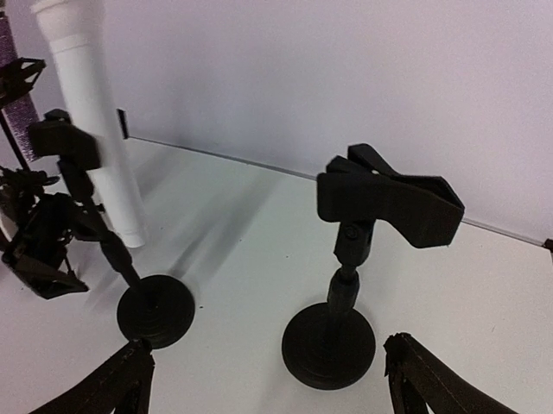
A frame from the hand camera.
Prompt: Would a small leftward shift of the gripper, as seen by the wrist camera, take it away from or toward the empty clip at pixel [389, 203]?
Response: away from

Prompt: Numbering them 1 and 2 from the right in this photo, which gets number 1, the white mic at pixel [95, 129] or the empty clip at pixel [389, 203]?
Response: the empty clip

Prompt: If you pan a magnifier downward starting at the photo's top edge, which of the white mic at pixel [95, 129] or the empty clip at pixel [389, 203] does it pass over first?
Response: the white mic

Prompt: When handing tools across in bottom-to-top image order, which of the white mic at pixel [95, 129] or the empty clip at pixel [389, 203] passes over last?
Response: the white mic

